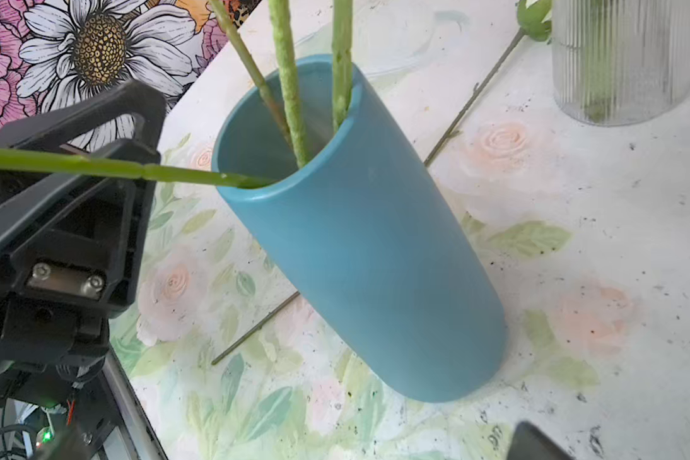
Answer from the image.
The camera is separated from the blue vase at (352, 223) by 16 cm.
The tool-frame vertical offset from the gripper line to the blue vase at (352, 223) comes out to 1 cm up.
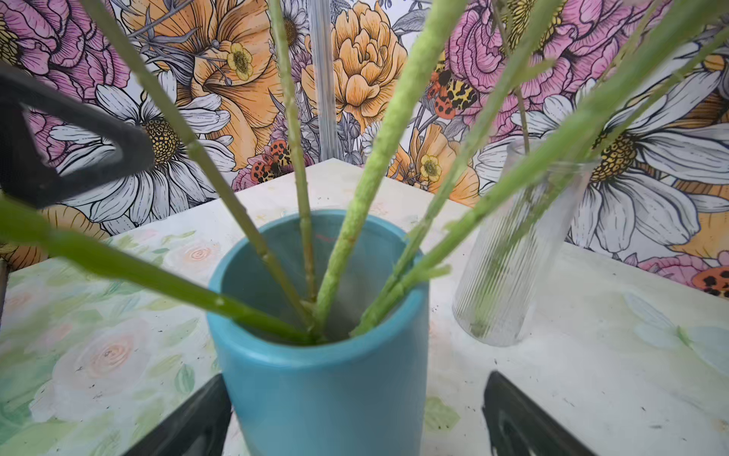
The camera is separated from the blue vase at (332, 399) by 6 cm.
